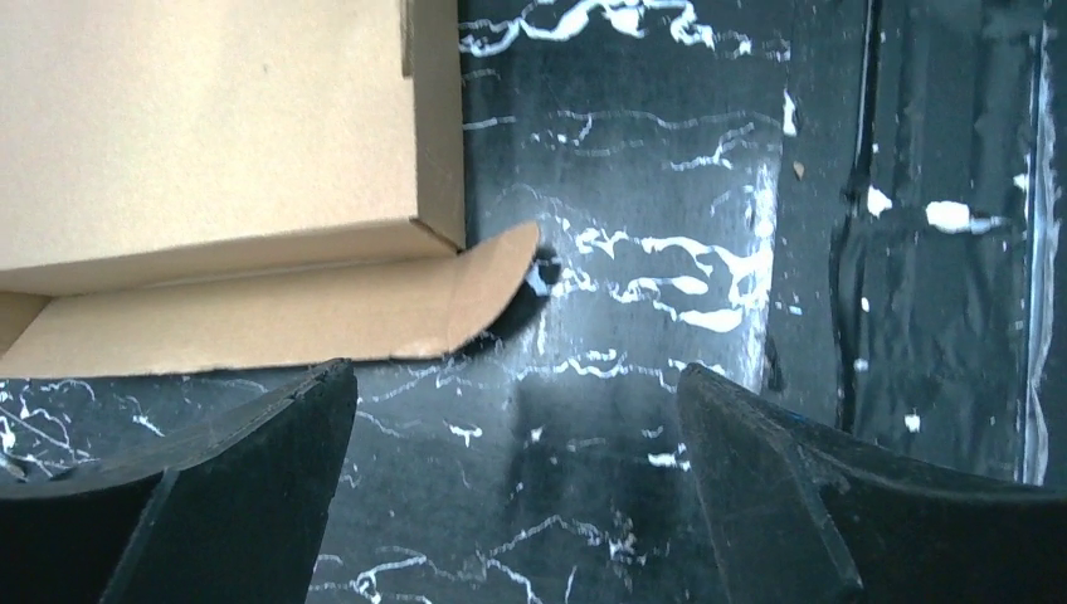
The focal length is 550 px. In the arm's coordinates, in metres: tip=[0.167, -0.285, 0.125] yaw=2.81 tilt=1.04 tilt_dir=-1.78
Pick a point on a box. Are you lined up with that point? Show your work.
Box: at (232, 131)
Going straight down, the gripper lands at: (566, 380)
Gap right in the image ≈ -0.139 m
Gap up in the image ≈ 0.109 m
Image right, in the arm's axes = (cos(yaw), sin(yaw)) = (cos(2.81), sin(2.81)) = (-0.946, 0.326)
Image up, in the arm's axes = (-sin(yaw), cos(yaw)) = (-0.326, -0.946)
Move = gap right × image right + gap up × image up = -0.139 × (-0.946, 0.326) + 0.109 × (-0.326, -0.946) = (0.096, -0.148) m
Target = tip + move = (0.167, -0.285) + (0.096, -0.148) = (0.263, -0.433) m
Distance to move = √(0.096² + (-0.148)²) = 0.176 m
Lined up (within 0.02 m)? 0.176 ≥ 0.02, so no
